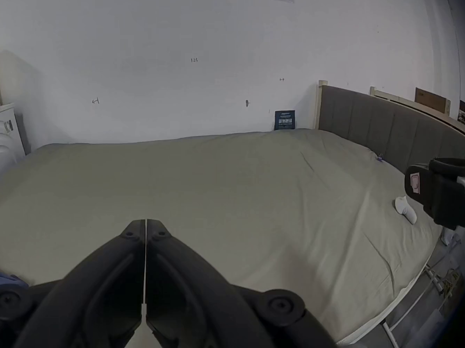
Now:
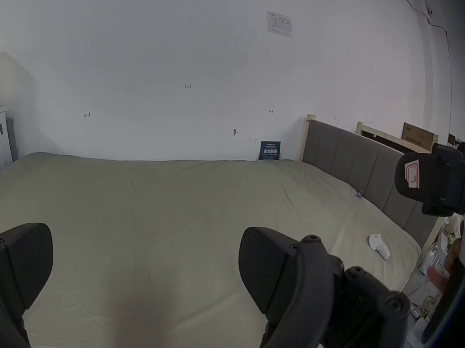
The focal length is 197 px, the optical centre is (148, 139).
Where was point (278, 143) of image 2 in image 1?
[292, 112]
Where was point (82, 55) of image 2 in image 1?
[83, 42]
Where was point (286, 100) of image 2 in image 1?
[296, 67]
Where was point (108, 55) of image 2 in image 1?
[110, 38]
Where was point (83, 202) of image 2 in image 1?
[98, 184]
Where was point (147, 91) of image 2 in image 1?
[154, 69]
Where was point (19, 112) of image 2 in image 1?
[27, 107]
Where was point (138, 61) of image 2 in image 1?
[140, 41]
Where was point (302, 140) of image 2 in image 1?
[316, 107]
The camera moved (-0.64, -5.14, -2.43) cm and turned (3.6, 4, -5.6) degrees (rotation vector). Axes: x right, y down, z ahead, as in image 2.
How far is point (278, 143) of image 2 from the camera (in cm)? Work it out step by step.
In image 1: (292, 112)
Lens distortion: too large to triangulate
Depth by eye ≈ 123.7 cm
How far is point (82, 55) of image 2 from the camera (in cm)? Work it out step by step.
In image 1: (83, 42)
Lens distortion: too large to triangulate
Depth by eye ≈ 114.6 cm
